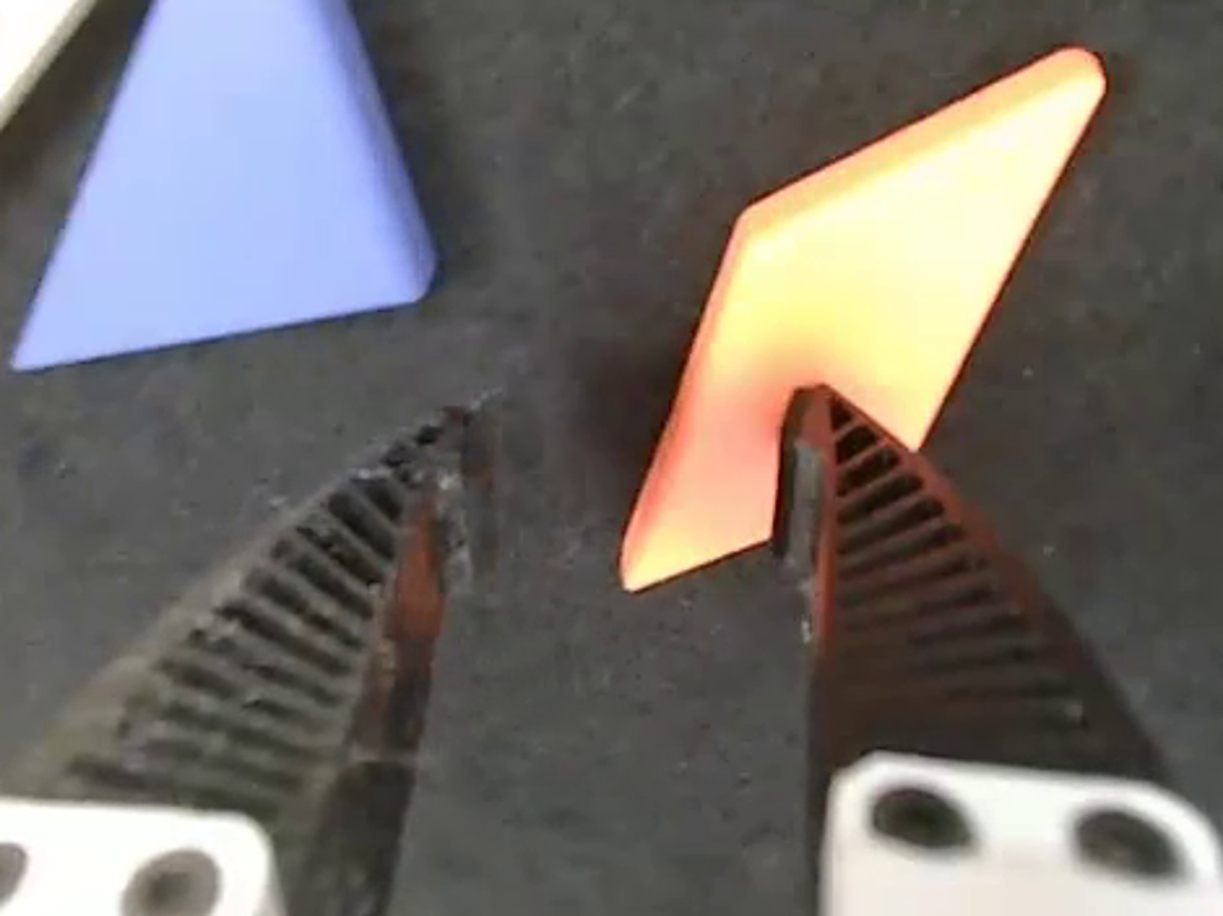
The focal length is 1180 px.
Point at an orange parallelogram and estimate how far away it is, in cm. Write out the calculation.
Pixel: (860, 277)
Edge pixels: (727, 252), (956, 371)
Size in pixels = √((956 - 727)² + (371 - 252)²) = 258 px
Actual size ≈ 2.7 cm
Depth = focal length × actual size / size in pixels = 1180 × 2.7 / 258 = 12.3 cm
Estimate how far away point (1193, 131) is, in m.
0.112
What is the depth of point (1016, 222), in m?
0.113
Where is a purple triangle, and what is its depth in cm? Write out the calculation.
Pixel: (248, 204)
Edge pixels: (123, 75), (409, 188)
Size in pixels = √((409 - 123)² + (188 - 75)²) = 308 px
Actual size ≈ 2.9 cm
Depth = focal length × actual size / size in pixels = 1180 × 2.9 / 308 = 11.1 cm
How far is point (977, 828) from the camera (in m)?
0.075
